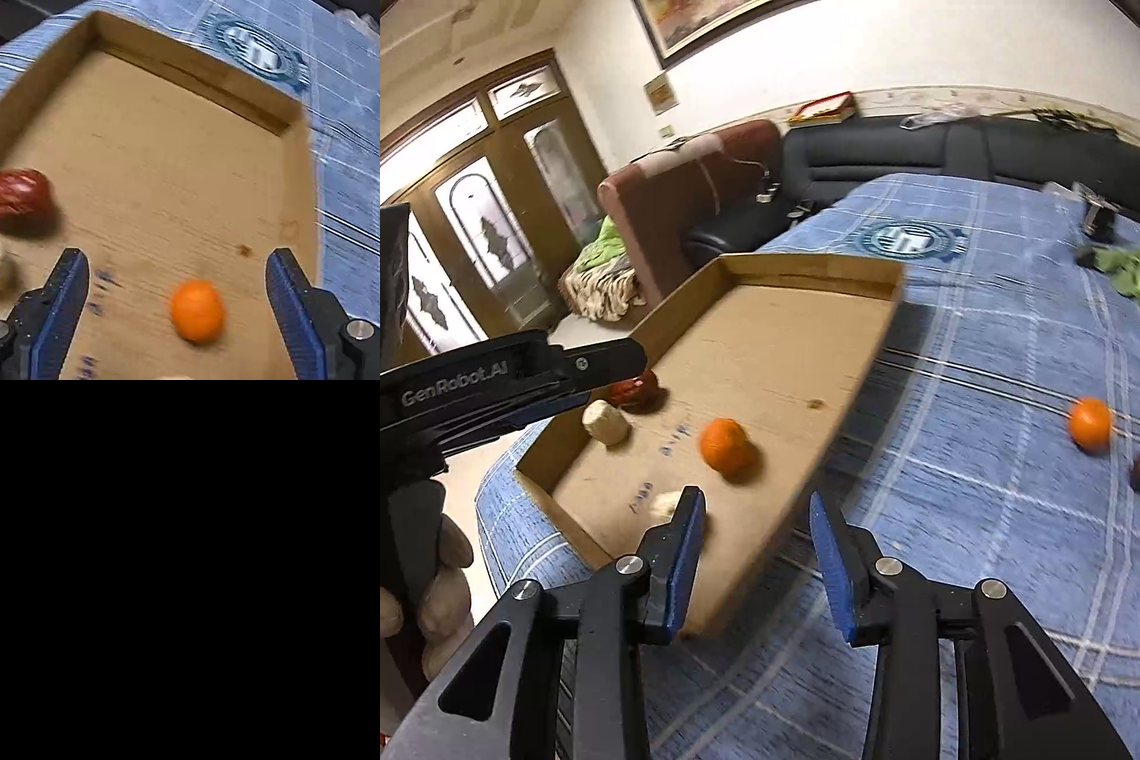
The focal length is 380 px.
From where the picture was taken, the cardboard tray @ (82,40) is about 27 cm away.
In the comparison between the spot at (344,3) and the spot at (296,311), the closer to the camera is the spot at (296,311).
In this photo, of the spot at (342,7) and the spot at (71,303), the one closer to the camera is the spot at (71,303).
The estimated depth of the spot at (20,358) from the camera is 7 cm.
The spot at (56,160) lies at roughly 23 cm from the camera.
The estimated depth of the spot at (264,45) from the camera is 45 cm.
